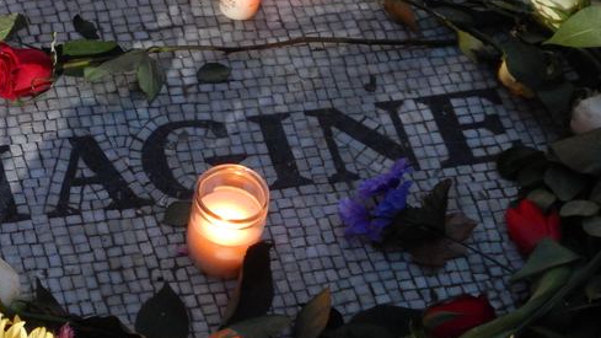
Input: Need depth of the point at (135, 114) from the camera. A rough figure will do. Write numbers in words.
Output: one hundred fifty-three centimetres
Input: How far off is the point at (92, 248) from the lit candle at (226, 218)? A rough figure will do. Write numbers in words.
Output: thirteen centimetres
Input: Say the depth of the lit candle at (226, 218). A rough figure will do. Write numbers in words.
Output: one hundred thirty-seven centimetres
